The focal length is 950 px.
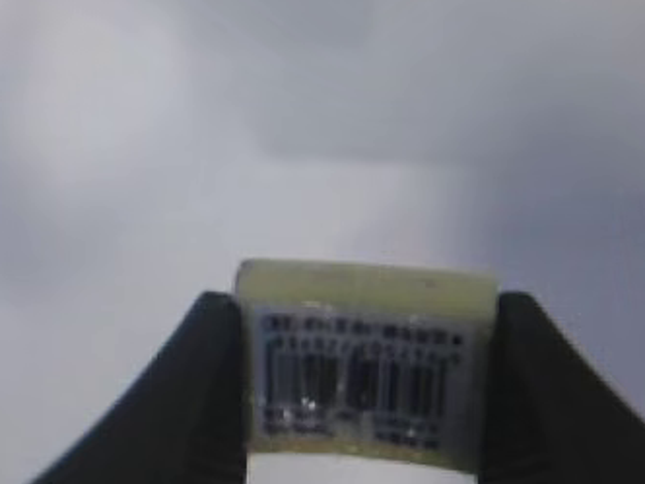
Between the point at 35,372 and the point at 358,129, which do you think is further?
the point at 35,372

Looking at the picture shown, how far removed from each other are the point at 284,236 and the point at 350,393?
0.189 ft

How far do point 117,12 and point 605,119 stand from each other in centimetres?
8.3

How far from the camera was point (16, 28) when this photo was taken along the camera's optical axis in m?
0.163

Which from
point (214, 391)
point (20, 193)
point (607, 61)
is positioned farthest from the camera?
point (20, 193)

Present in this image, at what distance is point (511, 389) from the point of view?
0.096 meters

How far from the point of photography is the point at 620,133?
0.506ft

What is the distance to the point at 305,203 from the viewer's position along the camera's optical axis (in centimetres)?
16.6

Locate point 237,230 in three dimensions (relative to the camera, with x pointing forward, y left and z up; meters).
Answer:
(0.169, 0.015, 0.002)

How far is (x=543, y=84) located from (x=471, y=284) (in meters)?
0.053

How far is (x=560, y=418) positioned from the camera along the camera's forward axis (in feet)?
0.289

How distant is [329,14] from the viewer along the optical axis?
15.5cm

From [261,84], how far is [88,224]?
4.1 cm

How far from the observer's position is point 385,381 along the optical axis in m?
0.114

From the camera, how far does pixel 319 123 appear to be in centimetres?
16.1

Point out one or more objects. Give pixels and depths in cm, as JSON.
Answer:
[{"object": "eraser", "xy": [364, 360], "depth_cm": 11.4}]

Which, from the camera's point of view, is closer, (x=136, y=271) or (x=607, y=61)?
(x=607, y=61)

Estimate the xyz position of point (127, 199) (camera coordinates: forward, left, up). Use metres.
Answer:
(0.170, 0.034, 0.008)
